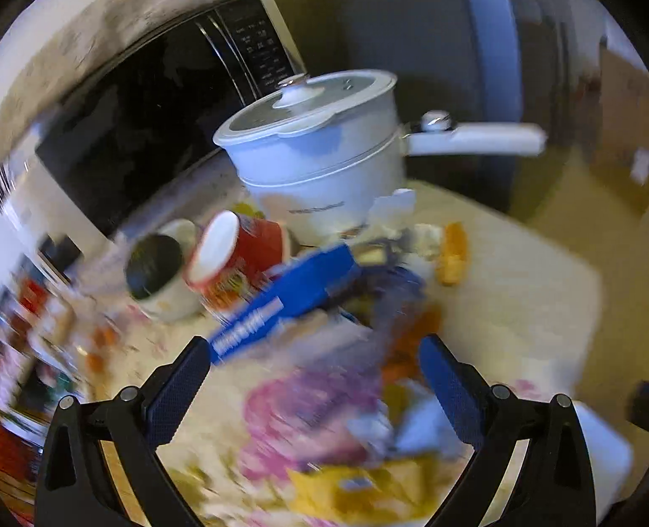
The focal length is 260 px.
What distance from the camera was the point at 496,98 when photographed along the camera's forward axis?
0.844ft

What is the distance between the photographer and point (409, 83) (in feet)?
1.24

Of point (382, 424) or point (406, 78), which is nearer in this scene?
point (382, 424)

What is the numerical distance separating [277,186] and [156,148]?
0.25 metres

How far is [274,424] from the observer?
220mm

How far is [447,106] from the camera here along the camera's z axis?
350 millimetres

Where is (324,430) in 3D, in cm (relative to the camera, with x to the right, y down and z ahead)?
(0.1, 15.5, 20.4)

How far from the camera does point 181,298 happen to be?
307mm

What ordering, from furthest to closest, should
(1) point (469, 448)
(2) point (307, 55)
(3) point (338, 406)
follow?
(2) point (307, 55)
(3) point (338, 406)
(1) point (469, 448)

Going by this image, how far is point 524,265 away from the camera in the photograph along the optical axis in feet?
0.76

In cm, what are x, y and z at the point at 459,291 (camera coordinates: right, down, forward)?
(14.2, 2.9, 24.6)

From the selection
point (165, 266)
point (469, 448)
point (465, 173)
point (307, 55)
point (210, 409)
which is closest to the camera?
point (469, 448)

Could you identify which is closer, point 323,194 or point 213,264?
point 213,264

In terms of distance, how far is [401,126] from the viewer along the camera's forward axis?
0.29m

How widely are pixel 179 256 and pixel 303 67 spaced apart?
2.109 feet

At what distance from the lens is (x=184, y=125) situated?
334 mm

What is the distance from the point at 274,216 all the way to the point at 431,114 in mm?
240

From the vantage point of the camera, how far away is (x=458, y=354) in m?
0.21

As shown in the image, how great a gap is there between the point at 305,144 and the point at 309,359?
0.698 ft

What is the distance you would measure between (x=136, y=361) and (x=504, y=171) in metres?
0.69

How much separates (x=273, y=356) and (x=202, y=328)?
0.13 metres

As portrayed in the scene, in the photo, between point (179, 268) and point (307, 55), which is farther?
point (307, 55)

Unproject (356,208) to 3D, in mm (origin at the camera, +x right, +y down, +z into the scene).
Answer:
(37, -65, 298)
